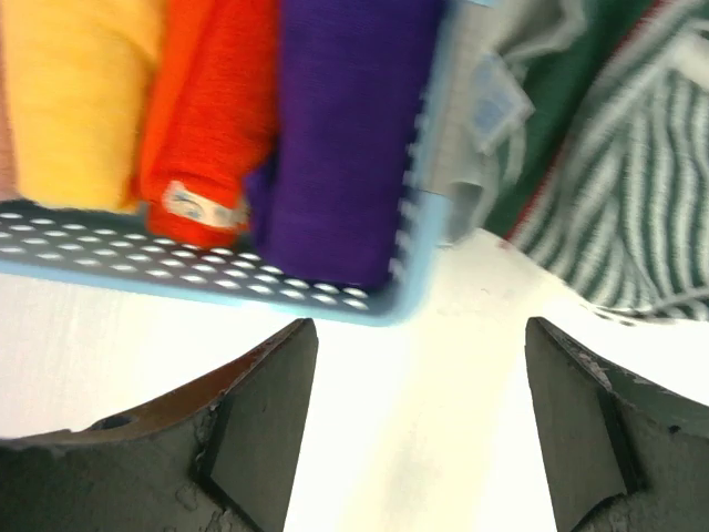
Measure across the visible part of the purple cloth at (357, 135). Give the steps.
Physical size ≈ 5.5 cm
Endpoints: (282, 122), (407, 145)
Size in the image = √((407 − 282)² + (145 − 122)²) = 127 px
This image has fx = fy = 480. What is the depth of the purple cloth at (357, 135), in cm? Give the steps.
Distance from the camera = focal length × physical size / size in the image = 480 × 5.5 / 127 = 20.8 cm
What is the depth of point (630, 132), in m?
0.290
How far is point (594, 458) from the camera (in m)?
0.087
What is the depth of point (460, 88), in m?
0.205
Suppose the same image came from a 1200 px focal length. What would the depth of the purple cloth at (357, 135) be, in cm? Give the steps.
Distance from the camera = focal length × physical size / size in the image = 1200 × 5.5 / 127 = 52.0 cm
